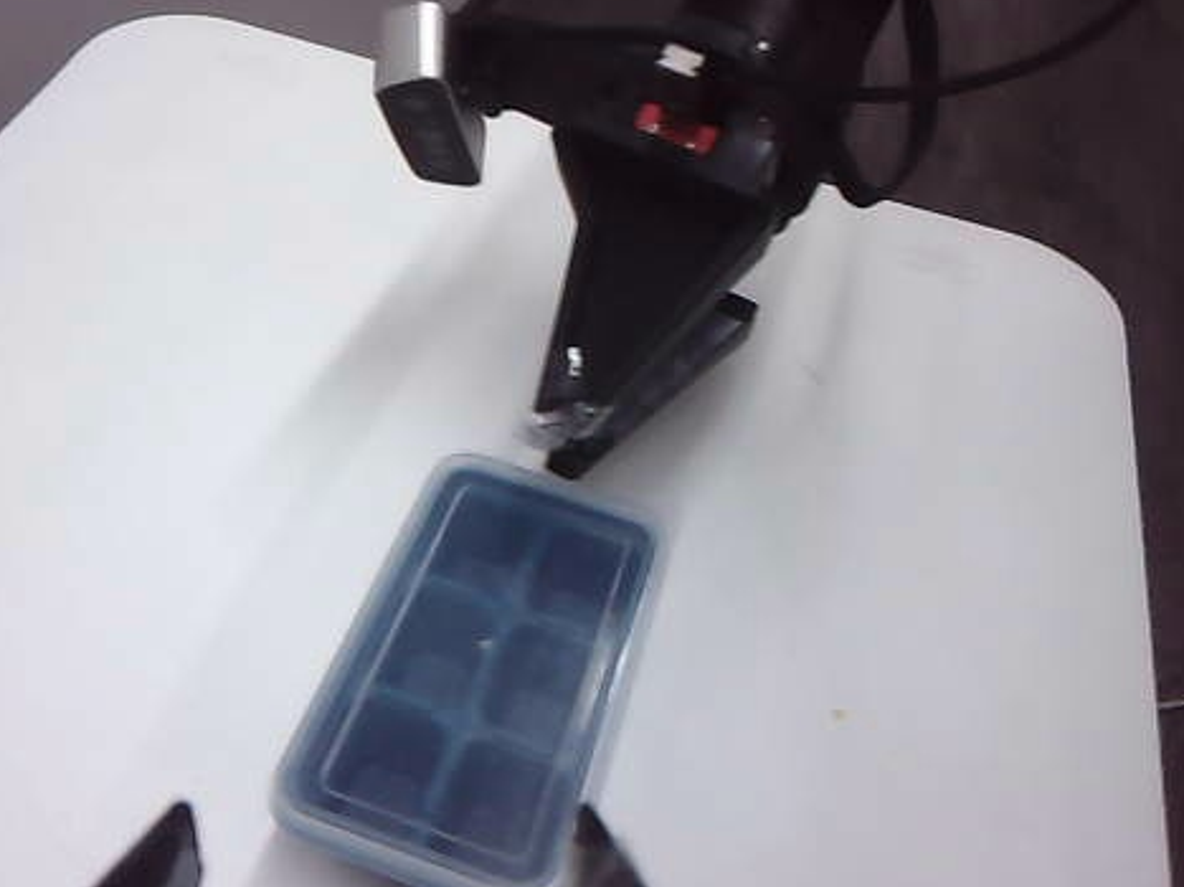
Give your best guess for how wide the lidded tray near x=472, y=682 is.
approximately 6.6 cm
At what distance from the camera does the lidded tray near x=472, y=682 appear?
approximately 28.3 cm
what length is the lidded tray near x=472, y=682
approximately 10.7 cm
